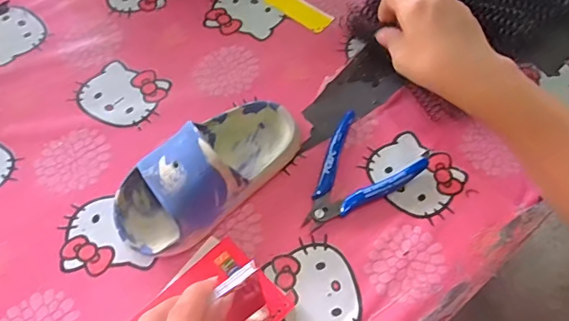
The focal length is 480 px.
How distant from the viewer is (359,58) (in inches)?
19.56

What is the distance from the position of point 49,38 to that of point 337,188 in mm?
349

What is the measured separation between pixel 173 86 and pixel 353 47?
19.3 cm

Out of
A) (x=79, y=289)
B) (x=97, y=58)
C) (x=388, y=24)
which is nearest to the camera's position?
(x=79, y=289)

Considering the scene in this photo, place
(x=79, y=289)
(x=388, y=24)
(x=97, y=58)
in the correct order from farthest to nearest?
1. (x=97, y=58)
2. (x=388, y=24)
3. (x=79, y=289)

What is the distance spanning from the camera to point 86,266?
0.39 meters

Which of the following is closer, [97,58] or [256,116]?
[256,116]

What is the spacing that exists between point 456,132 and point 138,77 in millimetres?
320

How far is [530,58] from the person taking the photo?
1.579 ft

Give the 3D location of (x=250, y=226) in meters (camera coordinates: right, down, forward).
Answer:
(-0.029, 0.056, 0.407)

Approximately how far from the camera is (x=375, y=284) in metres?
0.38

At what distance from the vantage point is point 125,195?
404 millimetres

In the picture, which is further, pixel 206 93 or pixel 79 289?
pixel 206 93

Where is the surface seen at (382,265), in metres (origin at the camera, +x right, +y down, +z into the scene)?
(0.080, 0.086, 0.390)

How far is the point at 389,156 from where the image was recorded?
44.3cm

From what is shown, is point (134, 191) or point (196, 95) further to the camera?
point (196, 95)

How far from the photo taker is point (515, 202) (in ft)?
1.39

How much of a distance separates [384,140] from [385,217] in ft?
0.26

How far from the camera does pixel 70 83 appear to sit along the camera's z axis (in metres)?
0.48

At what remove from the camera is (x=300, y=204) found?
417mm

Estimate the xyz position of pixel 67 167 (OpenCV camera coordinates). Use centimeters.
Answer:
(-19.8, 0.6, 43.5)

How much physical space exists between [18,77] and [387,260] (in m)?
0.40
